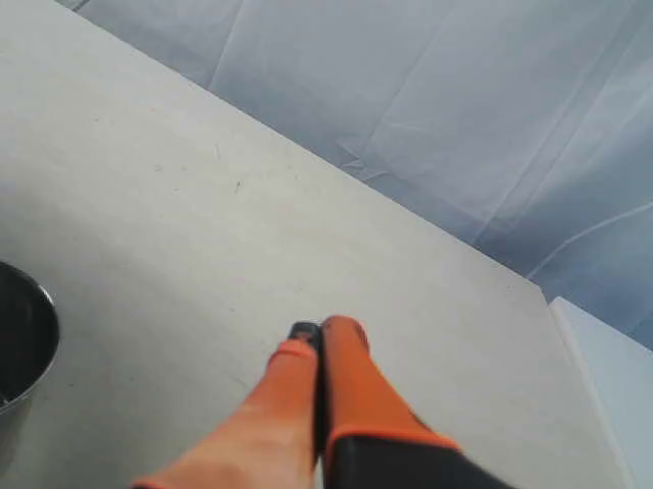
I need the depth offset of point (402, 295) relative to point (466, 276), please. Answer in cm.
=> -11 centimeters.
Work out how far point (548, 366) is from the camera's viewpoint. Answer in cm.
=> 57 centimeters.
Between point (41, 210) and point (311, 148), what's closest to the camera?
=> Point (41, 210).
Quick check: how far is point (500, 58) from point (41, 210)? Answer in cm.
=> 58 centimeters.
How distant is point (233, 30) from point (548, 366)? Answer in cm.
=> 60 centimeters.
